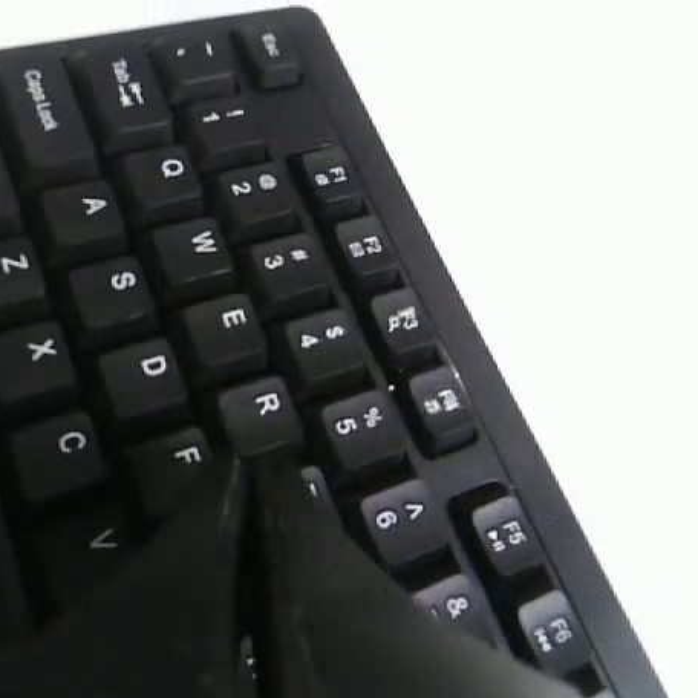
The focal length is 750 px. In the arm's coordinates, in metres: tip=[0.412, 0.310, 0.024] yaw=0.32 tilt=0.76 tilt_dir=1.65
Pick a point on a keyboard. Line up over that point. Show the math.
Keyboard: at (61, 271)
Where the gripper would land: (225, 559)
Gap right in the image ≈ -0.034 m
Gap up in the image ≈ 0.054 m
Image right, in the arm's axes = (cos(yaw), sin(yaw)) = (cos(0.32), sin(0.32)) = (0.949, 0.315)
Image up, in the arm's axes = (-sin(yaw), cos(yaw)) = (-0.315, 0.949)
Move = gap right · image right + gap up · image up = -0.034 · (0.949, 0.315) + 0.054 · (-0.315, 0.949) = (-0.049, 0.041) m
Goal = tip + move = (0.412, 0.310) + (-0.049, 0.041) = (0.363, 0.351) m
Length of the move = √((-0.049)² + 0.041²) = 0.064 m
Lined up to begin with (within 0.02 m)? 0.064 ≥ 0.02, so no
